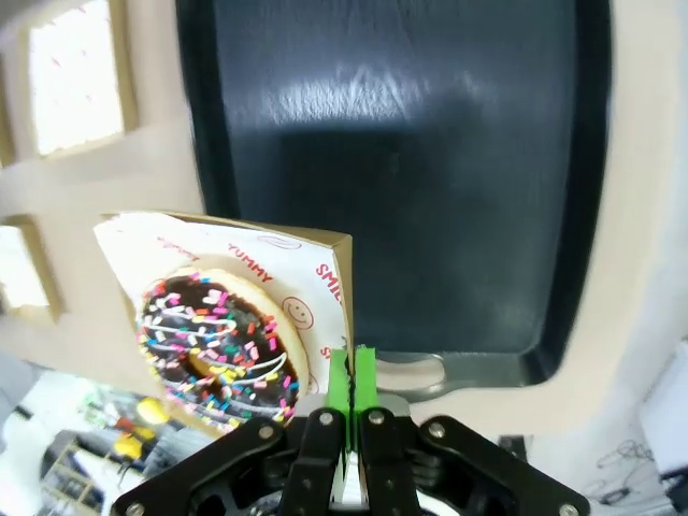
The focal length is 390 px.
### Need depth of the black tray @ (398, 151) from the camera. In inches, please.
10.2 in

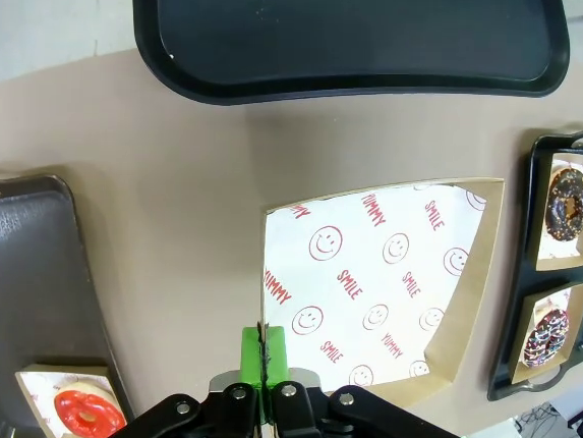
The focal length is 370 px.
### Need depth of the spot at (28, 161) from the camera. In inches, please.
12.0 in

